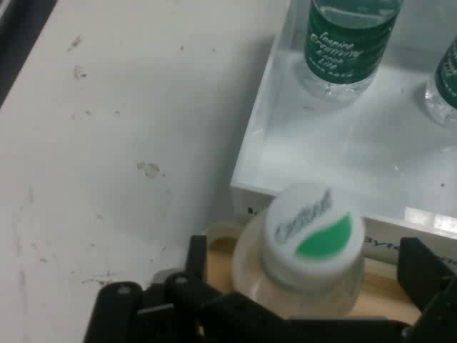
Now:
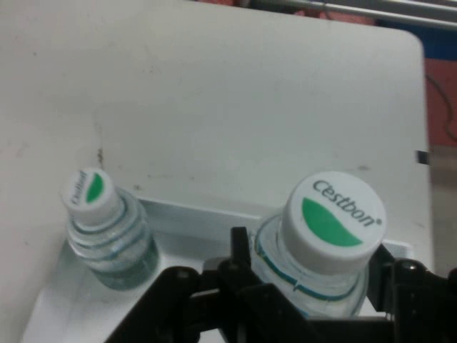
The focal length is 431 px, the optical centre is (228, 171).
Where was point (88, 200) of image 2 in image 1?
out of view
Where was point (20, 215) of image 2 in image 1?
[200, 21]
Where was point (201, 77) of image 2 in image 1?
out of view
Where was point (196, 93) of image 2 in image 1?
out of view
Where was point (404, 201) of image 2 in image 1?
out of view
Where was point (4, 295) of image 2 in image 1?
[192, 95]
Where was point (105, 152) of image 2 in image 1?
out of view
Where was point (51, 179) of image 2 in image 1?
out of view
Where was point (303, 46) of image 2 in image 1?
out of view
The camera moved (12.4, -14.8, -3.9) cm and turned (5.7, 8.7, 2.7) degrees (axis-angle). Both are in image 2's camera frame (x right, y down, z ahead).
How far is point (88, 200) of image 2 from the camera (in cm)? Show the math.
Match in image 1: out of view, so can't triangulate
Depth by eye ~ 26.8 cm
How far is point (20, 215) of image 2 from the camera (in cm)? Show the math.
Match in image 1: (200, 21)
Lens distortion: small
With the camera's turn undone = (200, 21) rotated by (-5.7, -8.7, -2.7) degrees = (129, 68)
Shift in y = 68 - 215 = -147 px
Pixels from centre = 68 - 171 = -103 px
Depth = (focal length * move down - pixels from centre * move ahead) / shift = (431 * (-14.8) - (-103) * (-3.9)) / (-147) = (-6378.8 - 401.7) / (-147) = -6780.5 / (-147) = 46.1 cm
